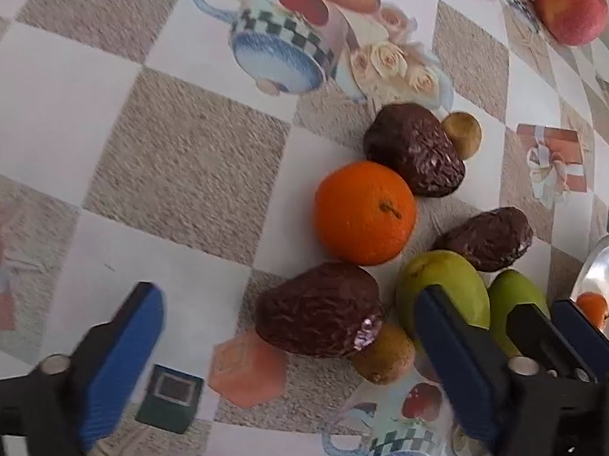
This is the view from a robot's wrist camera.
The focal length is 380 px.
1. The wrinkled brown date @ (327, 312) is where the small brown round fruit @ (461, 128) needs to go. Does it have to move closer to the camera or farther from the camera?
Closer
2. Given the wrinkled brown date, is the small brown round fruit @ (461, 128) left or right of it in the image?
Right
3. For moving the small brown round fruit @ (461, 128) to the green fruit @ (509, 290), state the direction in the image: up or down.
Down
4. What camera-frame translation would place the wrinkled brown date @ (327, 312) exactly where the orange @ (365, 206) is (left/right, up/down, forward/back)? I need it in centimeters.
Right by 1.3 centimetres, up by 3.4 centimetres, forward by 0.9 centimetres
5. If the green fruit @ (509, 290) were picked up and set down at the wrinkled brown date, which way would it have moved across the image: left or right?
Left
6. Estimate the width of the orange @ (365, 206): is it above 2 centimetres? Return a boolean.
True
